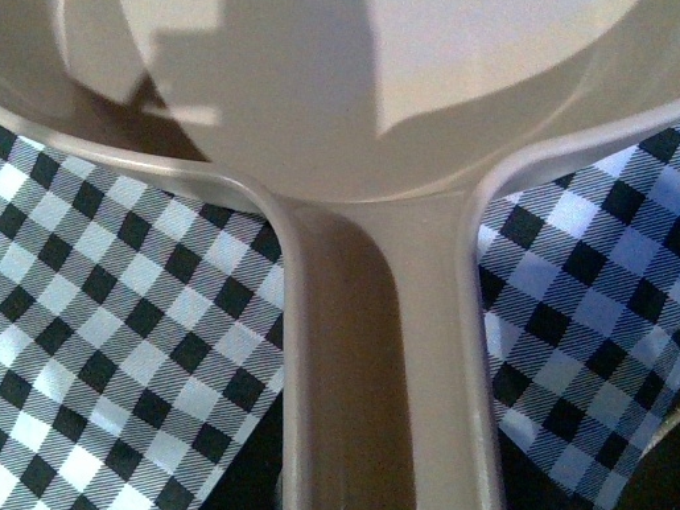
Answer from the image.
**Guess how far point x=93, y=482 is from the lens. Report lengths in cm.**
15.3 cm

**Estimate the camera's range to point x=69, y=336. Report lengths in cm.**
16.0 cm

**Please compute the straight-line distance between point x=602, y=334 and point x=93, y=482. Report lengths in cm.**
15.5 cm

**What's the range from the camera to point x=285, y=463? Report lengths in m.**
0.070 m

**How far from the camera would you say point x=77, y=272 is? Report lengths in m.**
0.165 m

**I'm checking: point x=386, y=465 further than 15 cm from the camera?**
no

